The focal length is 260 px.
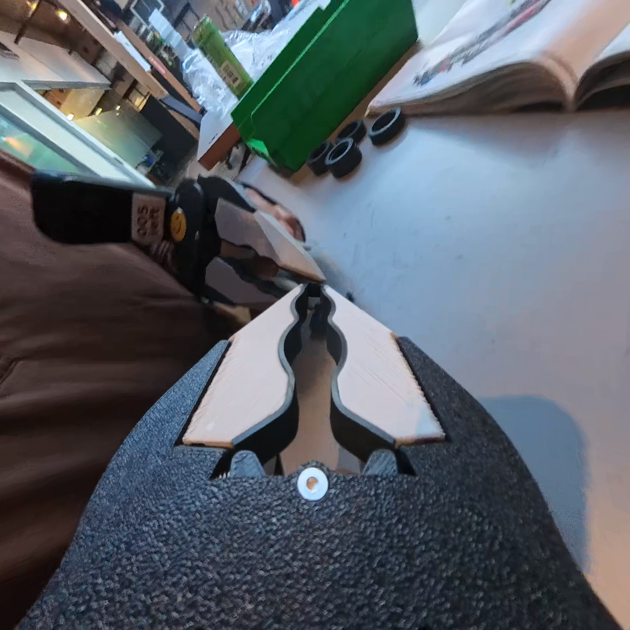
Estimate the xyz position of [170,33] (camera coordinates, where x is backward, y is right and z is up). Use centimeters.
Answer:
(-309.3, -169.5, 329.6)

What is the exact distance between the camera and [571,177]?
0.543ft

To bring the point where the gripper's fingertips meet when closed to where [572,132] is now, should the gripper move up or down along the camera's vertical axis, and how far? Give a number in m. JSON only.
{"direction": "up", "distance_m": 0.110}

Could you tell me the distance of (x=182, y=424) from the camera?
6.7cm

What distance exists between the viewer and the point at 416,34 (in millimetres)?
392

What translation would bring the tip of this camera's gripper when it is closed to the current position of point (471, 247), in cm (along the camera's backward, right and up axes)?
(-3.1, 11.0, 3.3)

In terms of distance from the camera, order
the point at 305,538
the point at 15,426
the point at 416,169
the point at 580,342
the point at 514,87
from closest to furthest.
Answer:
the point at 305,538
the point at 580,342
the point at 15,426
the point at 514,87
the point at 416,169

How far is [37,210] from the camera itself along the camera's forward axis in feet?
0.515

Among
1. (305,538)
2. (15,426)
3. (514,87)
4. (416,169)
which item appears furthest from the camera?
(416,169)

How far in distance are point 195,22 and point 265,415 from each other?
6.965 meters

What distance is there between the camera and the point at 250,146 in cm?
52.8

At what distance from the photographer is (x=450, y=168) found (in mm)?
233

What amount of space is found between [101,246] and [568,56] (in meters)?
0.404

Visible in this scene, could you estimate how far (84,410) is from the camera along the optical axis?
0.656 ft

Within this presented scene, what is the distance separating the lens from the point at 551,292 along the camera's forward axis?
0.143m

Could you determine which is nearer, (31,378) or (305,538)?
(305,538)

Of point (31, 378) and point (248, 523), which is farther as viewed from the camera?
point (31, 378)

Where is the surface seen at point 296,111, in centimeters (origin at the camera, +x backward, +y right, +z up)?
(-38.5, -2.7, 29.7)

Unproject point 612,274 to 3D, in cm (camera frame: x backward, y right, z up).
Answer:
(-13.1, 14.7, 2.0)

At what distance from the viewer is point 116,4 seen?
431.9 cm

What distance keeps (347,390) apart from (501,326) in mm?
122

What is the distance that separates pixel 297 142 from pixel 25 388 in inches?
16.94

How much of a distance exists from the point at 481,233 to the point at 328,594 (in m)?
0.209

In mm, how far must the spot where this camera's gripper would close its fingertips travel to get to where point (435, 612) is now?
129

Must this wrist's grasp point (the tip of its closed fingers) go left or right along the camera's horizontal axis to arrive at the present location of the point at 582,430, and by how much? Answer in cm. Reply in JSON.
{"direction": "right", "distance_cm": 11.4}

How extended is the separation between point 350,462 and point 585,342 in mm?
138
